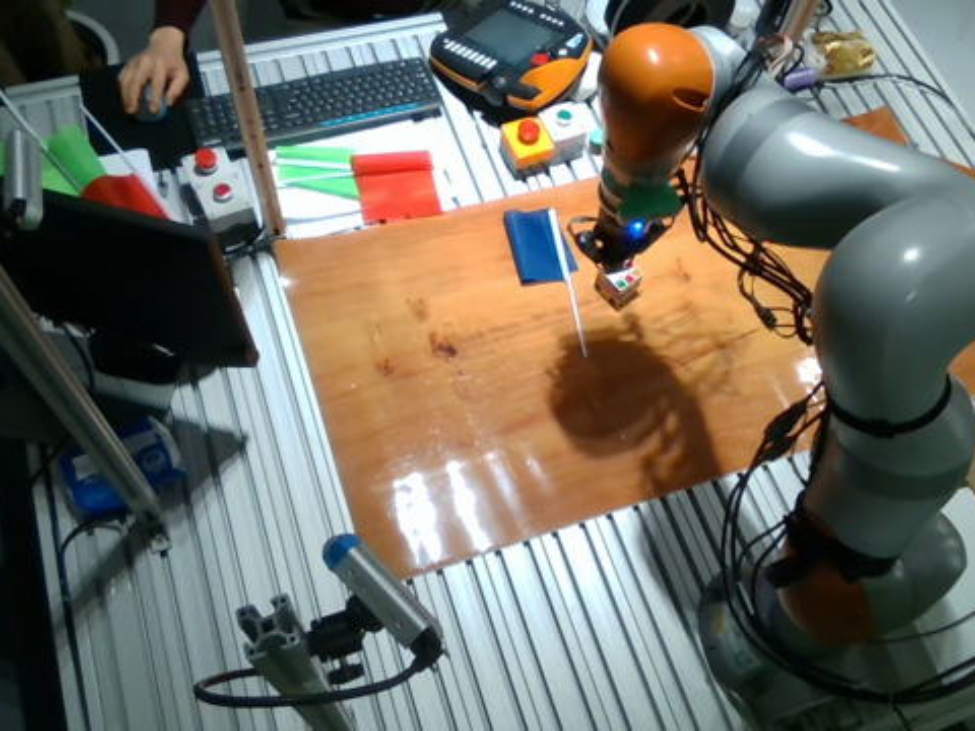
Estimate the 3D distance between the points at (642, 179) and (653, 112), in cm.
13.4
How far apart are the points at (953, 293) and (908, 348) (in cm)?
5.4
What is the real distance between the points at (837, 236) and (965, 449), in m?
0.230
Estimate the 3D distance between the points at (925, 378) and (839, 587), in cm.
27.0
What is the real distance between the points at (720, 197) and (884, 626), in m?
0.473
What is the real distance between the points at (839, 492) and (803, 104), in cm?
38.2
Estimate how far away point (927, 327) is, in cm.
73.3
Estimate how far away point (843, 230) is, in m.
0.865
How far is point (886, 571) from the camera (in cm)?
91.8
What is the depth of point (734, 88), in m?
1.037
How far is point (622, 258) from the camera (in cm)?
134.1
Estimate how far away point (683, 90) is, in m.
0.978
